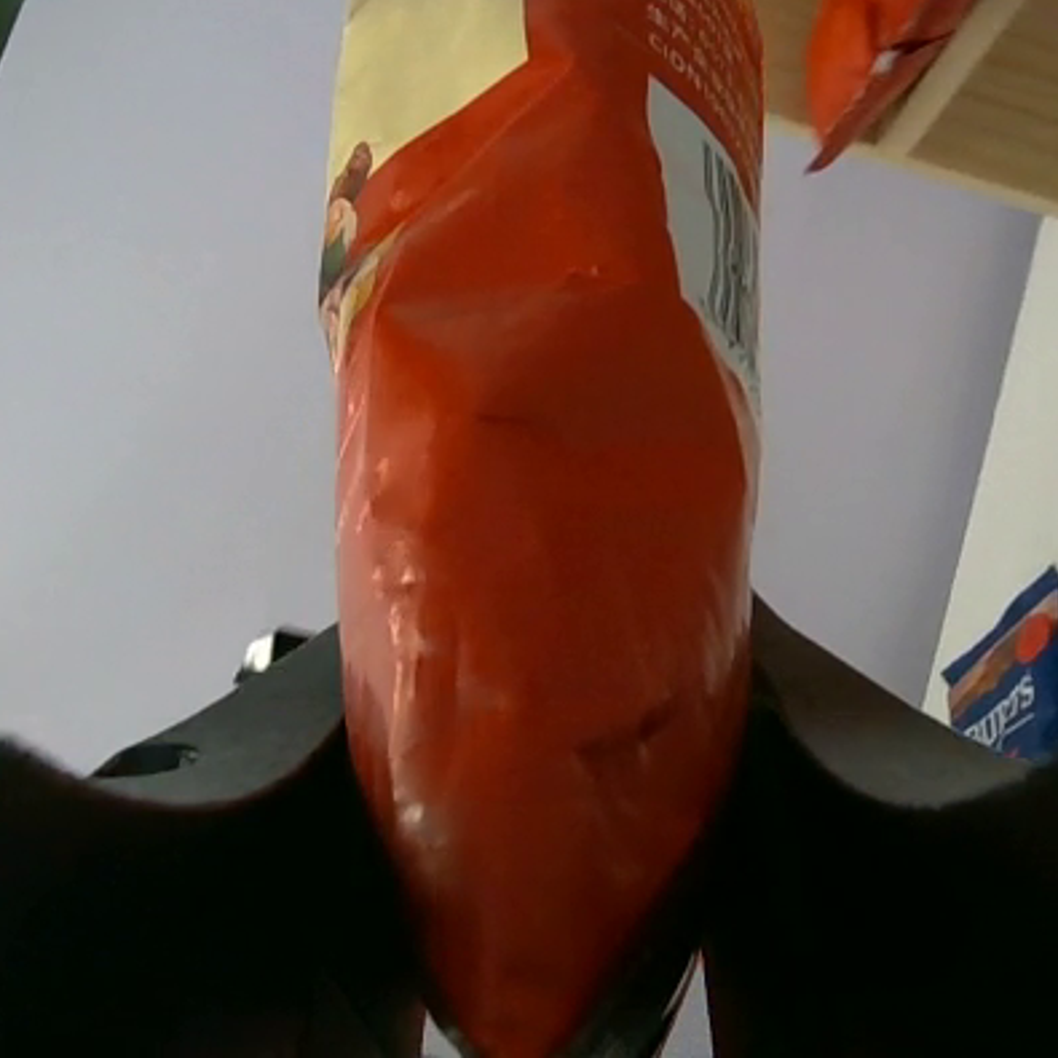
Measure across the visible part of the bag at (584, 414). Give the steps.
Real span ≈ 3.4 cm
Edges: (342, 411), (757, 417)
Span in the image = √((757 − 342)² + (417 − 411)²) = 415 px
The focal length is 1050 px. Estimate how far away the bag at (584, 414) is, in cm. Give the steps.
Distance from the camera = focal length × real span / span in the image = 1050 × 3.4 / 415 = 8.6 cm
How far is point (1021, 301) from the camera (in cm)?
91.7
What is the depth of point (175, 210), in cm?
92.1
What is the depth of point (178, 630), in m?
0.858
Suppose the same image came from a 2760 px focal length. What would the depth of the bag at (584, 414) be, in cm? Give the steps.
Distance from the camera = focal length × real span / span in the image = 2760 × 3.4 / 415 = 22.6 cm
